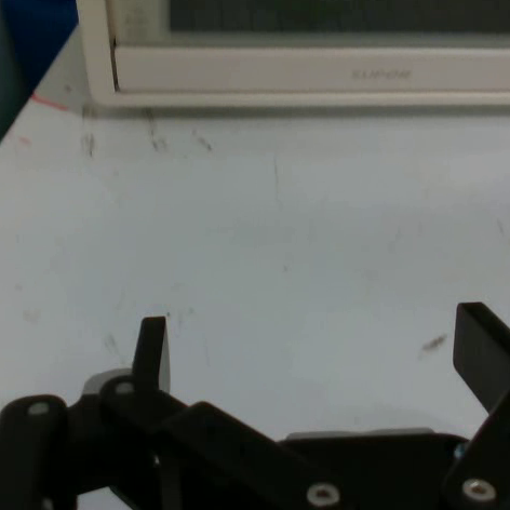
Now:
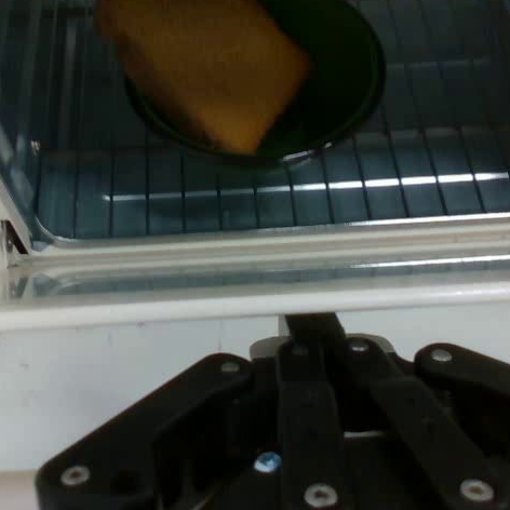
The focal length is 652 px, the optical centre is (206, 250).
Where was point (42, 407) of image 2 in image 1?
[134, 214]
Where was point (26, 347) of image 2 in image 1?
[115, 170]
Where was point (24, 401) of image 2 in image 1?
[118, 208]
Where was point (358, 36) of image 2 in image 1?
out of view
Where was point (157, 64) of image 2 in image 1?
out of view
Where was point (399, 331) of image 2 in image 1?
[417, 169]
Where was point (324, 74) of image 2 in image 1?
out of view
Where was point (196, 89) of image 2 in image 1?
out of view
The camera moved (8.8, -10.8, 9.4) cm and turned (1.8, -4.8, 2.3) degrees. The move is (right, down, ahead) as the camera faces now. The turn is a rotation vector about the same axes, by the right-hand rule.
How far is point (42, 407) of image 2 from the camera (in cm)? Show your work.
In image 1: (134, 214)
Lens distortion: small
Corrected for the turn = (134, 214) rotated by (-1.8, 4.8, -2.3) degrees = (188, 236)
Disparity in y = 236 - 407 = -171 px
Pixels from centre = 236 - 250 = -14 px
Depth = (focal length * move down - pixels from centre * move ahead) / disparity = (652 * (-10.8) - (-14) * 9.4) / (-171) = (-7041.6 - (-131.6)) / (-171) = -6910 / (-171) = 40.4 cm
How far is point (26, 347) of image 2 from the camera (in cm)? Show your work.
In image 1: (115, 170)
Lens distortion: small
Corrected for the turn = (115, 170) rotated by (-1.8, 4.8, -2.3) degrees = (168, 194)
Disparity in y = 194 - 347 = -153 px
Pixels from centre = 194 - 250 = -56 px
Depth = (focal length * move down - pixels from centre * move ahead) / disparity = (652 * (-10.8) - (-56) * 9.4) / (-153) = (-7041.6 - (-526.4)) / (-153) = -6515.2 / (-153) = 42.6 cm
